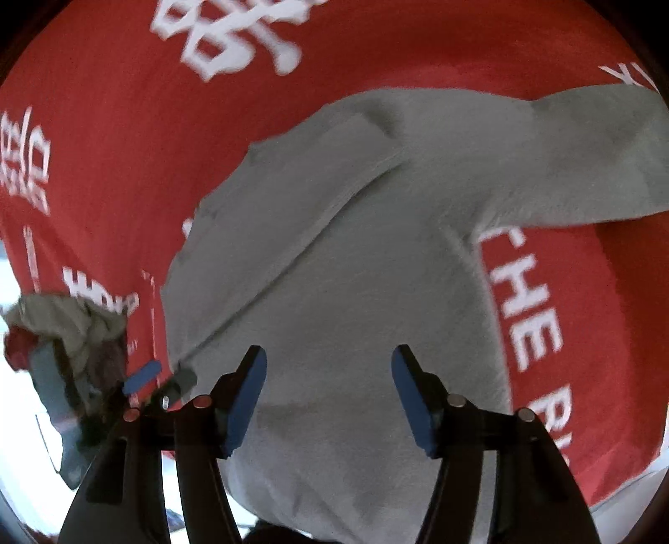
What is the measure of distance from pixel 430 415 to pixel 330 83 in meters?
0.260

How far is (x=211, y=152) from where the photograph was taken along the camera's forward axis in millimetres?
243

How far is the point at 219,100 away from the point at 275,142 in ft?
0.255

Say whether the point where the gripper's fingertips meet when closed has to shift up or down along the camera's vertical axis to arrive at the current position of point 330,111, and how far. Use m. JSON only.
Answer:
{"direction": "up", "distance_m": 0.201}

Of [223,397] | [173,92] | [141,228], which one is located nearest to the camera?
[223,397]

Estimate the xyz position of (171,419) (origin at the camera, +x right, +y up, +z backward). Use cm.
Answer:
(-5.5, -4.6, -6.7)

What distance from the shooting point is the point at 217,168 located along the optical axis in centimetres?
26.5

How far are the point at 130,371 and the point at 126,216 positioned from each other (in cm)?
54.4

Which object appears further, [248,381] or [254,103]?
[254,103]

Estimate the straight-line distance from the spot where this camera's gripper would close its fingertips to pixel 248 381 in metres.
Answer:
0.050

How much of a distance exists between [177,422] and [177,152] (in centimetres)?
28.6

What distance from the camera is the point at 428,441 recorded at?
0.065 m

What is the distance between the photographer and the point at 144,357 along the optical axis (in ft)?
1.667

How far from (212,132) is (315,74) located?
0.123m

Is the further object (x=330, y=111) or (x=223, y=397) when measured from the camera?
(x=330, y=111)

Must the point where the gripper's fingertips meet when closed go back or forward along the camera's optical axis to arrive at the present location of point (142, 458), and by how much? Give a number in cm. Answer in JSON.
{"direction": "back", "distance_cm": 8.1}

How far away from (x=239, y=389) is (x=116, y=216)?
398 mm

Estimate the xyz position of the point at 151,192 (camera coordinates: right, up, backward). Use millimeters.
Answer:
(-242, 125, -270)

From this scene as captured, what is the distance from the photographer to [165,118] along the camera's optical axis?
183 millimetres

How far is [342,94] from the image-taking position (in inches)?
7.90

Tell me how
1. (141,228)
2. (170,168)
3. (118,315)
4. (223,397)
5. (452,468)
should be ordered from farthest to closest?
(118,315)
(141,228)
(170,168)
(223,397)
(452,468)

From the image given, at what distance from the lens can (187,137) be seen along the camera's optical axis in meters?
0.215

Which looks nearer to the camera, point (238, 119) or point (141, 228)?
point (238, 119)

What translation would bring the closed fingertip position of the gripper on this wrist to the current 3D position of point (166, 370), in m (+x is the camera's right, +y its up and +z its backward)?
(-0.270, -0.104, -0.215)

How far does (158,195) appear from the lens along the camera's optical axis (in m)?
0.278

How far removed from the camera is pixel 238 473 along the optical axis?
23.5 cm

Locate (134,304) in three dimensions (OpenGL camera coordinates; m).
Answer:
(-0.578, -0.060, -0.601)
